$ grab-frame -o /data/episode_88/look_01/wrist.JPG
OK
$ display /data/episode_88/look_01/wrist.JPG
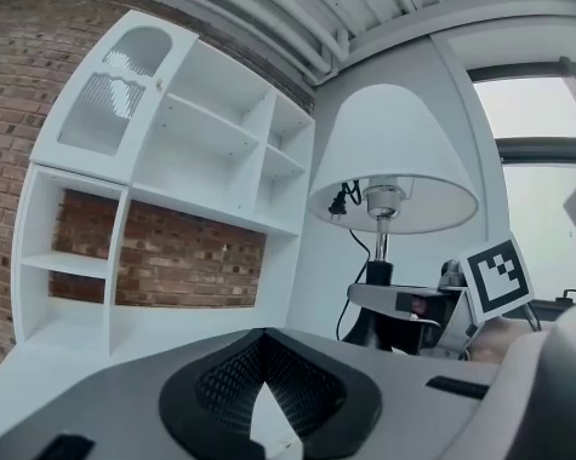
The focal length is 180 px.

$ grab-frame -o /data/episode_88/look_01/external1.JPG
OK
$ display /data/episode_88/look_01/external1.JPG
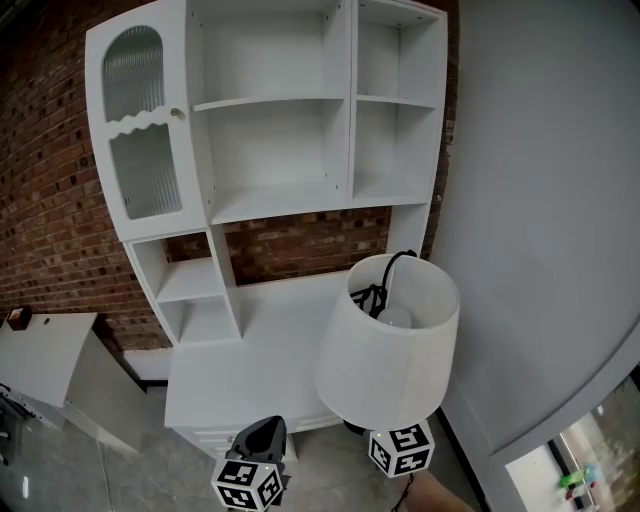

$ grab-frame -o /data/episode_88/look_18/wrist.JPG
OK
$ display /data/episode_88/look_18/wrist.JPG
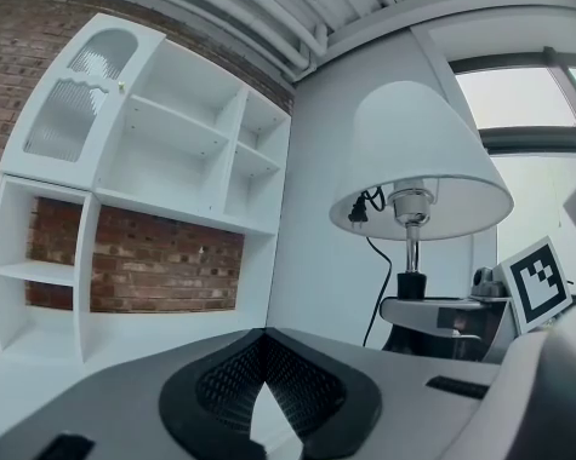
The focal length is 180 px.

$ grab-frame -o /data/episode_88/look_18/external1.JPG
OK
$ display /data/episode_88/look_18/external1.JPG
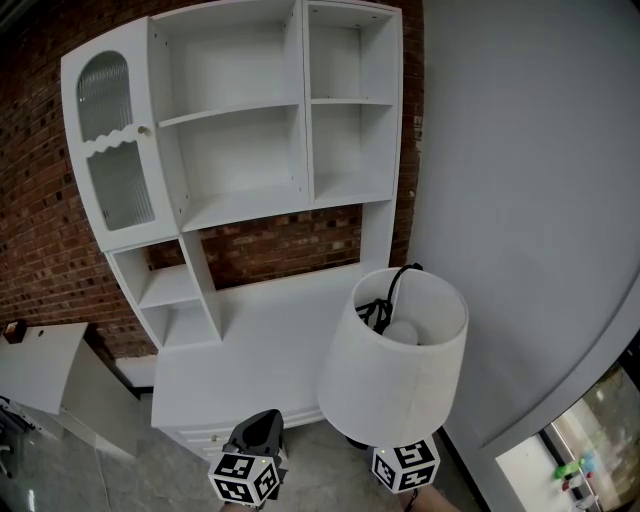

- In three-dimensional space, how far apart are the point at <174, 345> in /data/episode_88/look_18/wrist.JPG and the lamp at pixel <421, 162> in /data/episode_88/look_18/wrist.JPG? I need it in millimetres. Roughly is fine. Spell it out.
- eight hundred thirty millimetres
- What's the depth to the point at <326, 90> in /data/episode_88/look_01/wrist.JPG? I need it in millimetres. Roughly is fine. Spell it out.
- one thousand four hundred thirty-five millimetres
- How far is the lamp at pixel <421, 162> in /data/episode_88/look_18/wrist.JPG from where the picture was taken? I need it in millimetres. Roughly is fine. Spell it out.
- one hundred twenty-six millimetres
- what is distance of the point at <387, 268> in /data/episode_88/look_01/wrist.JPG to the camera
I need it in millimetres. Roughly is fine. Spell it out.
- two hundred fifteen millimetres
